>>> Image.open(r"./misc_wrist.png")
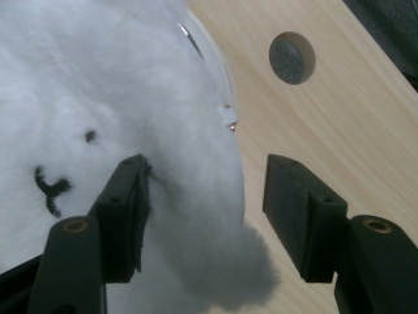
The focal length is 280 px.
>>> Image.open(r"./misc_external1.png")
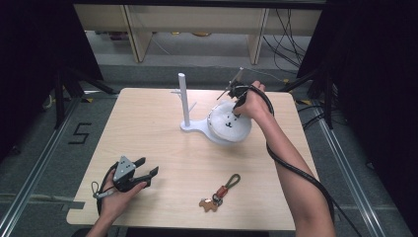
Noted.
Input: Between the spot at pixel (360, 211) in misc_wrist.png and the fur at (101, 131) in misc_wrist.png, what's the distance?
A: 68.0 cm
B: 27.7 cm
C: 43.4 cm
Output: B
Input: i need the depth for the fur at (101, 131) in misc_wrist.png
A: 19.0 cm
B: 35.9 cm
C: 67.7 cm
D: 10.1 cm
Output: D
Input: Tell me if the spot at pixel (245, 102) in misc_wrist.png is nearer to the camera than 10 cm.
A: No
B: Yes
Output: A
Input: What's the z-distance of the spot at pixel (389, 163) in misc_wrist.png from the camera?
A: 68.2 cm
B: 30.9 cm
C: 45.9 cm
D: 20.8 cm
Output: B
